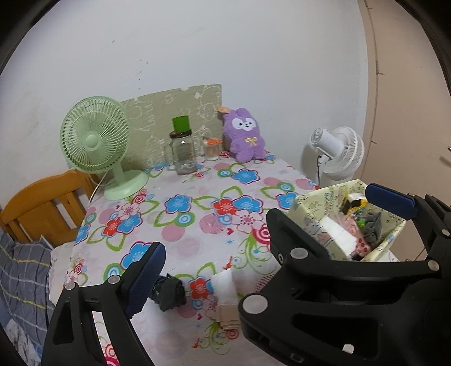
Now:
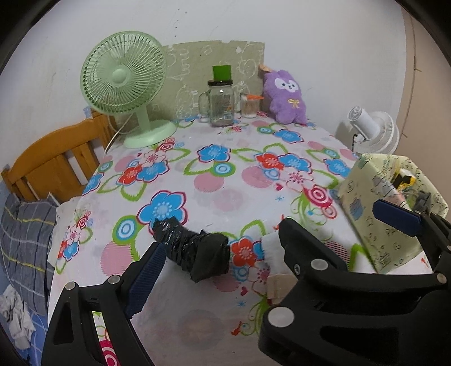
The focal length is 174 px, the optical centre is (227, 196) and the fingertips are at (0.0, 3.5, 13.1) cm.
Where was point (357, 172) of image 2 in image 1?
[292, 213]
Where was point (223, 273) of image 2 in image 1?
[182, 304]
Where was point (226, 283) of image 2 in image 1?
[186, 311]
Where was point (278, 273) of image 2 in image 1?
[222, 303]
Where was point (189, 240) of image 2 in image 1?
[157, 282]
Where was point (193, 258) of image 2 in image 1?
[160, 295]
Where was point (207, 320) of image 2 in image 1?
[175, 338]
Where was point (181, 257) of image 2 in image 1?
[152, 294]
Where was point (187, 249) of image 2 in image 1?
[156, 288]
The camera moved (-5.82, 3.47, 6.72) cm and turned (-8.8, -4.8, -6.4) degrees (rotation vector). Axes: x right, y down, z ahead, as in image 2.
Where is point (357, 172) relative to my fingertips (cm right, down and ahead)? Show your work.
Same point in image 1: (292, 213)
Lens distortion: too large to triangulate
Estimated depth: about 19.7 cm
Right of the camera: about 18.7 cm
Down from the camera: about -3.5 cm
Offset = (right, down, depth) - fingertips = (18.7, -3.5, 19.7) - (0.0, 3.5, 13.1) = (18.7, -7.0, 6.6) cm
If I closed now, would that point be between the fingertips? no
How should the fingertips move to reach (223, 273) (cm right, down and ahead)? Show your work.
Same point in image 1: (182, 304)
Lens distortion: too large to triangulate
Estimated depth: about 17.1 cm
Right of the camera: about -0.4 cm
Down from the camera: about 8.1 cm
Offset = (right, down, depth) - fingertips = (-0.4, 8.1, 17.1) - (0.0, 3.5, 13.1) = (-0.4, 4.6, 4.0) cm
If I closed now, would that point be between the fingertips? no
